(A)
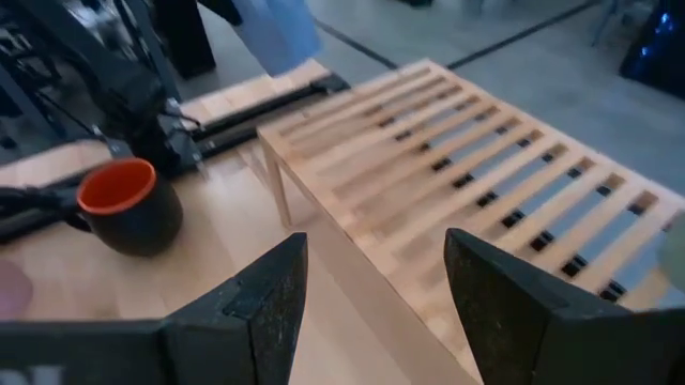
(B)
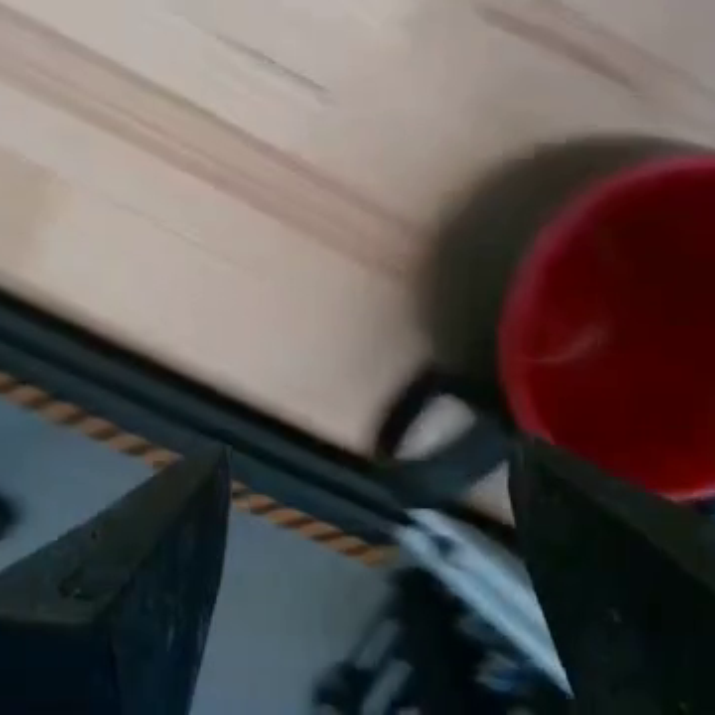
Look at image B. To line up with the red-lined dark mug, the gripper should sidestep right.
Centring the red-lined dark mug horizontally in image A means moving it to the right.
